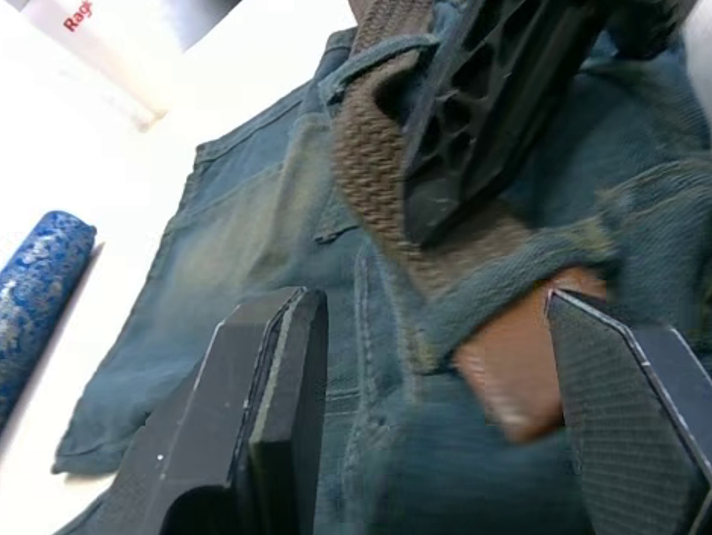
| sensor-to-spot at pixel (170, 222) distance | 0.468 m. |
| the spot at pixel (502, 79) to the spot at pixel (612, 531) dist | 0.103 m. |
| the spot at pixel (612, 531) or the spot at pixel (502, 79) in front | The spot at pixel (612, 531). |
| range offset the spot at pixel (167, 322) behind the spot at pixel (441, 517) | 0.261 m. |
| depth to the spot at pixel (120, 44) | 0.710 m. |
